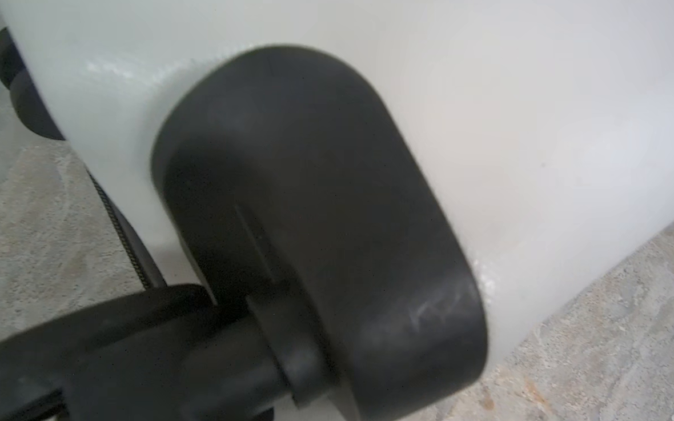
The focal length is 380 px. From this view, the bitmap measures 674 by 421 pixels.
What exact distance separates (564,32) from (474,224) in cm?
5.7

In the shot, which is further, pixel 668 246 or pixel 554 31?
pixel 668 246

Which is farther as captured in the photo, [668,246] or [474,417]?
[668,246]

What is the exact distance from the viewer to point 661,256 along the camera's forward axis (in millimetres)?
335

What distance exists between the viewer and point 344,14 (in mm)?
90

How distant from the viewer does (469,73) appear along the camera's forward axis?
0.088m

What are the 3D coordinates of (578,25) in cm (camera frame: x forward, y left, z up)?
(9.8, -6.1, 4.2)

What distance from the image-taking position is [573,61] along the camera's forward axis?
94 millimetres

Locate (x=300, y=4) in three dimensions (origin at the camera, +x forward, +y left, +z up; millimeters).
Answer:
(89, 7, 39)

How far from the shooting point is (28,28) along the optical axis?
0.088m

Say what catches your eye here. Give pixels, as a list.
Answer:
- black wheel [80, 416]
- black corner cap [317, 238]

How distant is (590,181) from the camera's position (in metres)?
0.084

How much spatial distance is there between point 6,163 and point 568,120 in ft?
1.185

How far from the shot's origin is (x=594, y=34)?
0.097 m

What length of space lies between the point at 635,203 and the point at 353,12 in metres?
0.078

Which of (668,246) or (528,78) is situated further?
(668,246)

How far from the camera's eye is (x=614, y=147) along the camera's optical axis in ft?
0.286

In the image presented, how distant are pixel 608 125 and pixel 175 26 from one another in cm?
9.6
